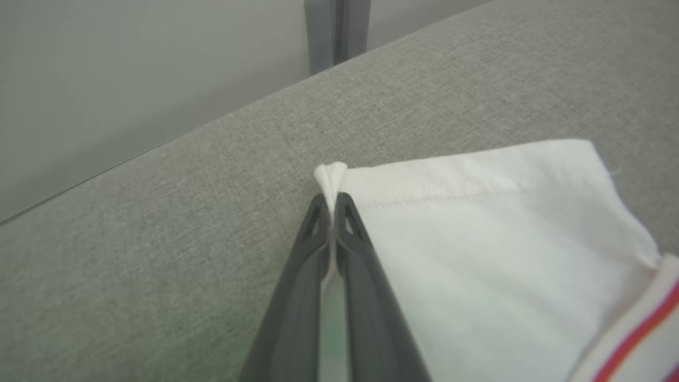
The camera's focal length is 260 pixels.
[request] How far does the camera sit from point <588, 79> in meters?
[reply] ~0.121 m
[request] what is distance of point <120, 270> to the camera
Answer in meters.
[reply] ~0.093 m
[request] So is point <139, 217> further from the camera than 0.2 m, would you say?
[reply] No
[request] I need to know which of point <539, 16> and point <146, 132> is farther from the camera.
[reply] Point <146, 132>
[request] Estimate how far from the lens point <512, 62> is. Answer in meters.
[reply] ~0.131 m
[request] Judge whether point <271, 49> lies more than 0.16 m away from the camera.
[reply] Yes
